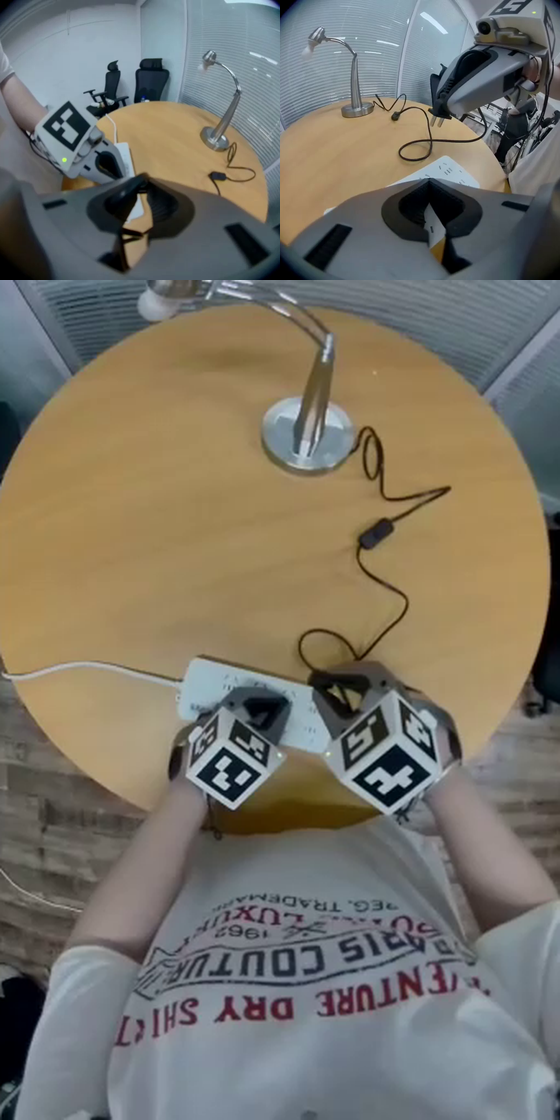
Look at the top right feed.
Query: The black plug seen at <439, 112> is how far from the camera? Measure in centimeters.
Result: About 7.9 centimeters
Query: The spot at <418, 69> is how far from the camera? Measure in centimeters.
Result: About 74.9 centimeters
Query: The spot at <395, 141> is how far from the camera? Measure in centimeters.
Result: About 20.8 centimeters
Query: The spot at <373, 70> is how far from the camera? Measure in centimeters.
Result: About 51.1 centimeters
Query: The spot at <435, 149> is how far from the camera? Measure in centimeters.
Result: About 20.7 centimeters
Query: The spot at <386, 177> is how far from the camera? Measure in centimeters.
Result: About 12.9 centimeters
